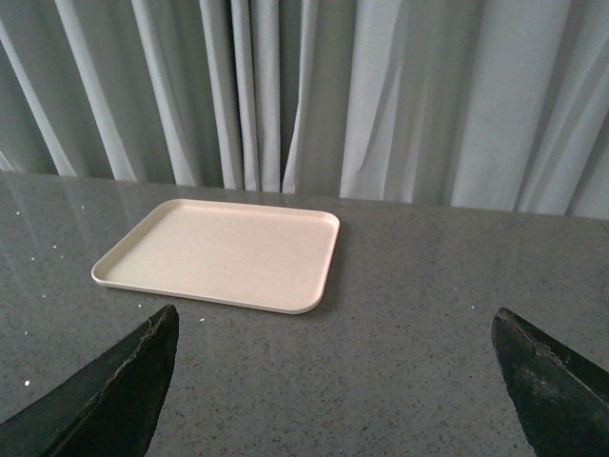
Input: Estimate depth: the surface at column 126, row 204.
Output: 67.8 cm
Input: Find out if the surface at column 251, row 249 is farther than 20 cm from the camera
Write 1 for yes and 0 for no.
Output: 1
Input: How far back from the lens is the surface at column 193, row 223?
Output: 60.8 cm
